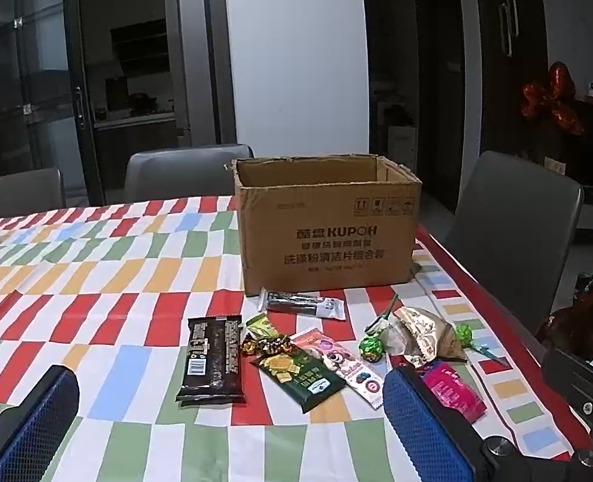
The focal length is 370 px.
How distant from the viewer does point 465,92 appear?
99.21 inches

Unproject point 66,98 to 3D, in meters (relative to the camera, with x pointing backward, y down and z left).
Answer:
(-1.482, -0.739, 1.106)

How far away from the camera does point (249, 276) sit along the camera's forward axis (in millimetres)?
463

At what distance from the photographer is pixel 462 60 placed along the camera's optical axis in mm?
2504

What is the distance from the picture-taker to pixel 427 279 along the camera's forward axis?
52.4 centimetres

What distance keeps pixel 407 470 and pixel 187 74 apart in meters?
1.806

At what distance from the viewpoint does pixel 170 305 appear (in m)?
0.455

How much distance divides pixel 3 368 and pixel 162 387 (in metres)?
0.208

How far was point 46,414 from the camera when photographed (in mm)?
72

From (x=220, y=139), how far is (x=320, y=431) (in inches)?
57.76

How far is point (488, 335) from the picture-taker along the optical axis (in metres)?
0.398

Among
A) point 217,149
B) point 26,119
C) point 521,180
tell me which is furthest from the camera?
point 26,119

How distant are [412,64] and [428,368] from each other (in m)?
3.750

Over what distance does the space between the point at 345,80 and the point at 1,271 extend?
1455 millimetres

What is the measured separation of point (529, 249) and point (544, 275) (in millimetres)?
77

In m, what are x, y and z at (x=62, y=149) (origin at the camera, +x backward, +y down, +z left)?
(-1.590, -0.497, 1.184)

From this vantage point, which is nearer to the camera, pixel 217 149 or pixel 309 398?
pixel 309 398

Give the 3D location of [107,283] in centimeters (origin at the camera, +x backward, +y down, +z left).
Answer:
(-49.9, 6.3, 28.2)

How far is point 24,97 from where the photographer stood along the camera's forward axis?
4.705 ft

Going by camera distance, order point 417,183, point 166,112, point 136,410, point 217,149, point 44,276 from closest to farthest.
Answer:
point 136,410 → point 417,183 → point 44,276 → point 217,149 → point 166,112

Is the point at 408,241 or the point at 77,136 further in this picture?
the point at 77,136

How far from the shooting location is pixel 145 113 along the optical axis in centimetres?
338.8

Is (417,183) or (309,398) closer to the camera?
(309,398)
